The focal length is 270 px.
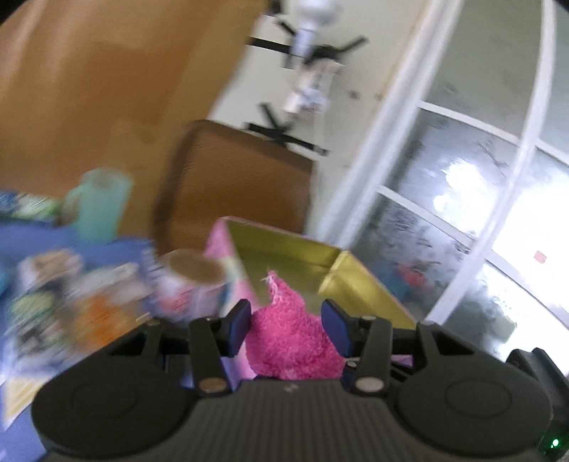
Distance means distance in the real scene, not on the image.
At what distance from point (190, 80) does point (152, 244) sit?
29.6cm

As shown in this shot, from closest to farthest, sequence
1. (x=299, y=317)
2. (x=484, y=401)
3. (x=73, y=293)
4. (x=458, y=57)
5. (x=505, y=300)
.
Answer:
(x=484, y=401) < (x=299, y=317) < (x=73, y=293) < (x=505, y=300) < (x=458, y=57)

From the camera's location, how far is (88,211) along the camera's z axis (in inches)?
12.03

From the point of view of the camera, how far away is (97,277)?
0.26 metres

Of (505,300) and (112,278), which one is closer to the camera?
(112,278)

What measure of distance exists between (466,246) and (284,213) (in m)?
0.43

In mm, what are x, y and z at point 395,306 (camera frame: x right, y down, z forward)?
(192, 114, 450)

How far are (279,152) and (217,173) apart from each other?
144 millimetres

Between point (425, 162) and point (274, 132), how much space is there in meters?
0.38

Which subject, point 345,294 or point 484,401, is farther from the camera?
point 345,294

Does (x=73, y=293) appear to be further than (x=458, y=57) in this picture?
No

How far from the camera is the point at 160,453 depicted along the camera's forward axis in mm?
34

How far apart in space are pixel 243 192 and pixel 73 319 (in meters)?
0.40

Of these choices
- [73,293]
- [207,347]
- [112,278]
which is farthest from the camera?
[112,278]

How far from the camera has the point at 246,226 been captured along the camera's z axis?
464 millimetres

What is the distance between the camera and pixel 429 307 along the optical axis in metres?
0.55

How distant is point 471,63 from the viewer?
45.9cm

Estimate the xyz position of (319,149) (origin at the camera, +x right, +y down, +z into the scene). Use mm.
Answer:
(69, -229, 606)

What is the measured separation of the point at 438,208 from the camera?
550mm

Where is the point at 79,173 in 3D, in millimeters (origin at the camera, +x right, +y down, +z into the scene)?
(-370, -123, 340)

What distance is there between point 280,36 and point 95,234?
19.32 inches

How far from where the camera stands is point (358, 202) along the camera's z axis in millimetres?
707

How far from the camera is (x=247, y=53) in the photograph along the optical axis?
393mm
